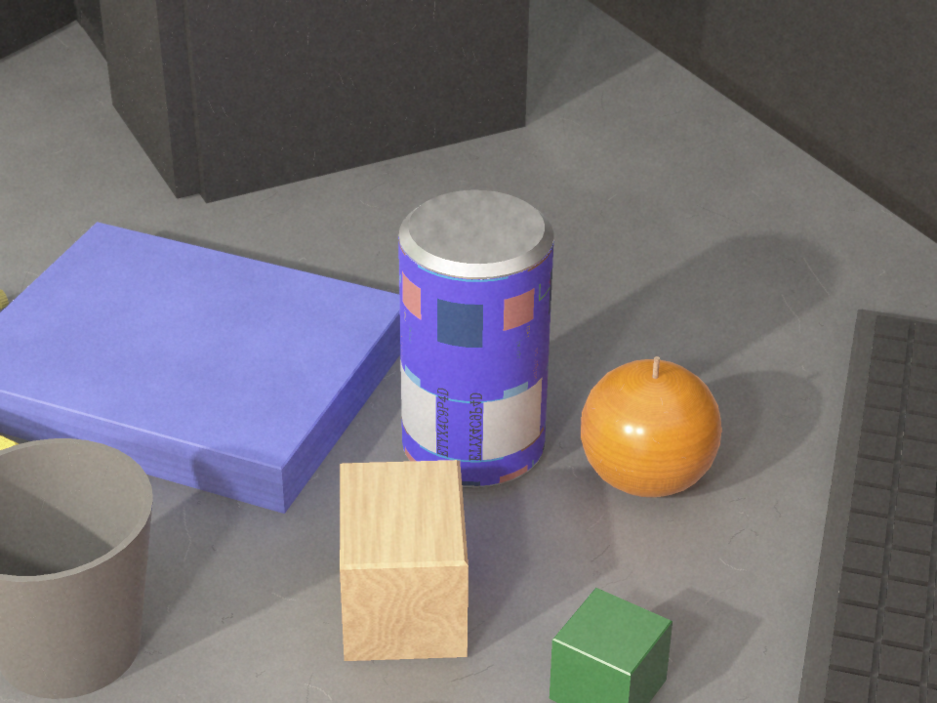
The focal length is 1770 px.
(1) Checking: how far is the can near (475, 333) from the box near (193, 361)? [cm] Leave out the unit.
Solution: 15.8
(2) Checking: how far is the cube near (610, 653) from the cup near (61, 531)? [cm] Leave out the unit.
Solution: 23.0
(3) Checking: how far is the point at (335, 406) from the point at (925, 41)? [cm] Leave out the unit.
Solution: 41.9
(4) Checking: how far is the point at (432, 101) from the point at (619, 186)? [cm] Leave out the unit.
Solution: 11.9
(5) Checking: how far is the point at (97, 503) from the point at (492, 502)? [cm] Leave out the unit.
Solution: 17.9
(6) Please tell me the depth of the cup near (61, 531) as seen from the camera. [cm] Leave out the unit.
Solution: 72.6
(7) Depth estimate for the box near (193, 361), please. [cm] Leave out the unit.
Solution: 83.2
